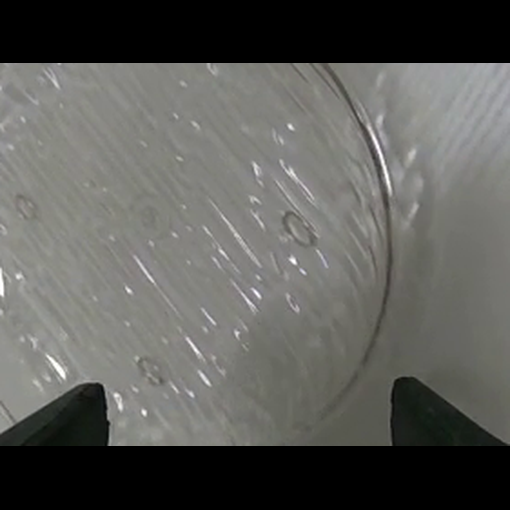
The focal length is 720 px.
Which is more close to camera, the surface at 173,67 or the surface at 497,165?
the surface at 497,165
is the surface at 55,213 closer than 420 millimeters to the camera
yep
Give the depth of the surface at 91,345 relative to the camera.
approximately 219 millimeters
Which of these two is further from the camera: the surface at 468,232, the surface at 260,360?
the surface at 260,360
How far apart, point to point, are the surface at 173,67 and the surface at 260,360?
approximately 79 millimeters
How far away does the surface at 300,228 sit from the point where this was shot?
approximately 178 millimeters
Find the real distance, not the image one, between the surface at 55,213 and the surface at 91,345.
approximately 41 millimeters
